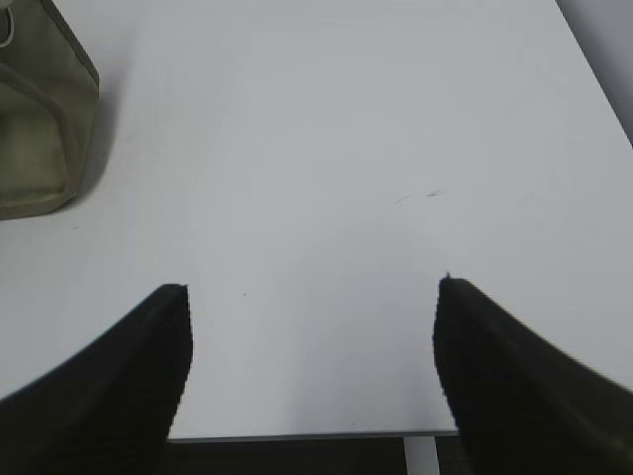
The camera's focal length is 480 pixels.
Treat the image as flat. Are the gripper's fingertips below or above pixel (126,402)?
Above
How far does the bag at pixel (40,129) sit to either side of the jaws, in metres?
Left 0.208 m
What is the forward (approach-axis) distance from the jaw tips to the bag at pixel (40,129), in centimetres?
Approximately 28.2 cm
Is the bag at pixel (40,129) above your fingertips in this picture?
Yes
